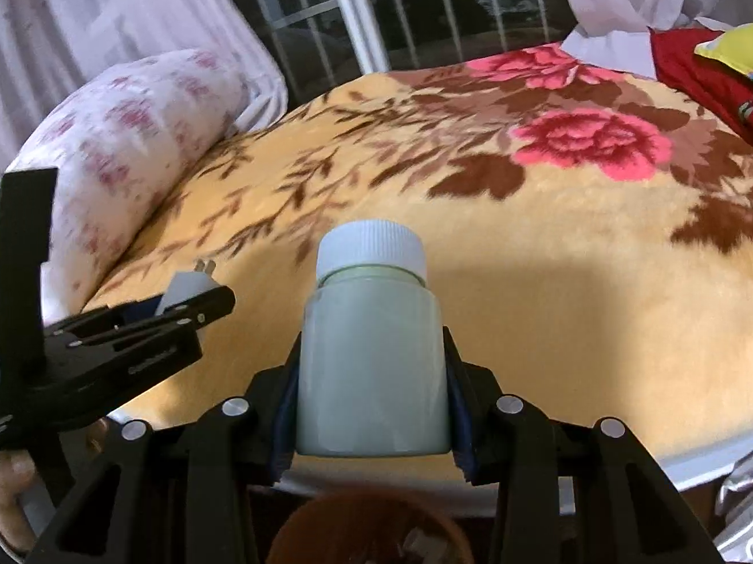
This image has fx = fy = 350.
Q1. To pick up the white bottle @ 372,377, how wide is it across (mm)? Just the number.
A1. 40

